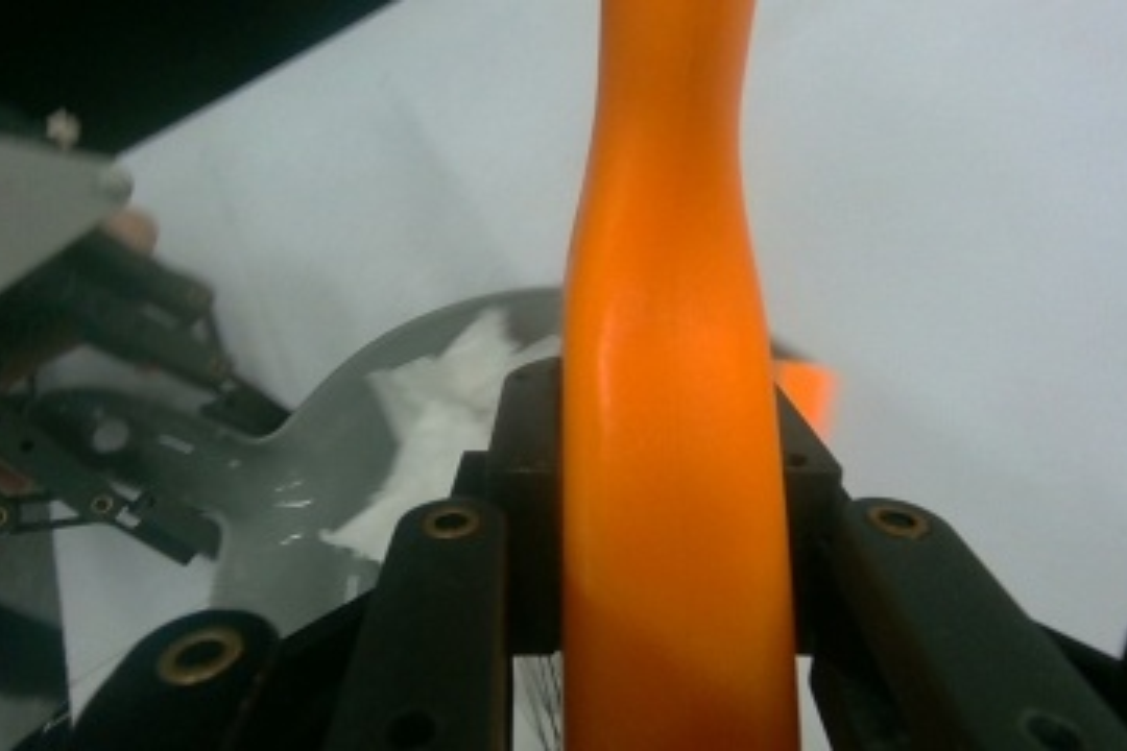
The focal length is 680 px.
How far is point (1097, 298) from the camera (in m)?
0.21
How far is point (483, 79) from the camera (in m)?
0.32
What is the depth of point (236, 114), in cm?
35.1
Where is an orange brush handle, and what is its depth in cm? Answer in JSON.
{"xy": [677, 549], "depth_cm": 7.1}
